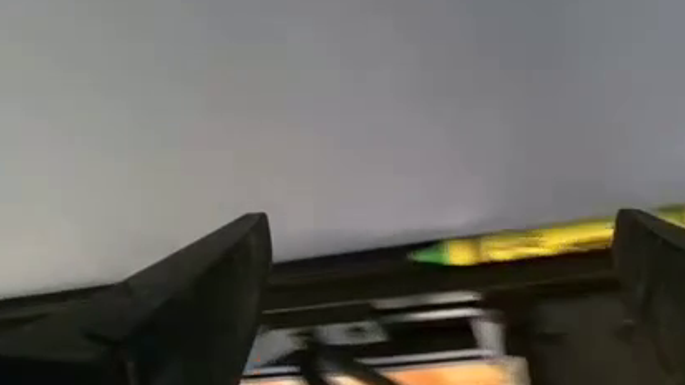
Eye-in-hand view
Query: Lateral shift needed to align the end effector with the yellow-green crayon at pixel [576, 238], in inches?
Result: 1.8 to the right
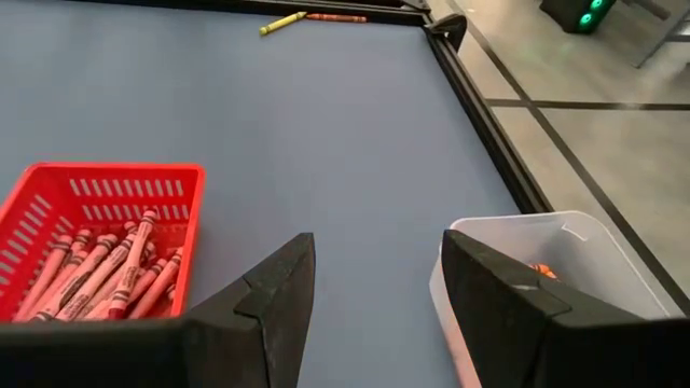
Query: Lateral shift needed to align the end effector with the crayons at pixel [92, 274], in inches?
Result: 7.0 to the left
